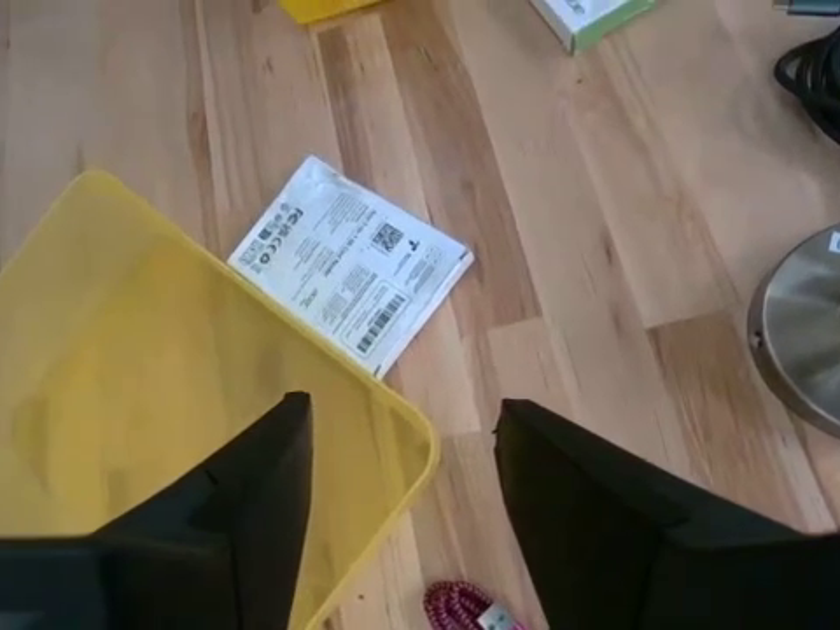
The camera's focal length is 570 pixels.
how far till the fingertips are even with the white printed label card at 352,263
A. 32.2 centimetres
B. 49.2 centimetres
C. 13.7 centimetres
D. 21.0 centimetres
D.
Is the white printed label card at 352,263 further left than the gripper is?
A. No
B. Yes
B.
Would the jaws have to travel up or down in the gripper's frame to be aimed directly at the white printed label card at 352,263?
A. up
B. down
B.
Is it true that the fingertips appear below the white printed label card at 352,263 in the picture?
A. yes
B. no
A.
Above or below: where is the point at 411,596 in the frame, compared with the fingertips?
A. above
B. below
B.
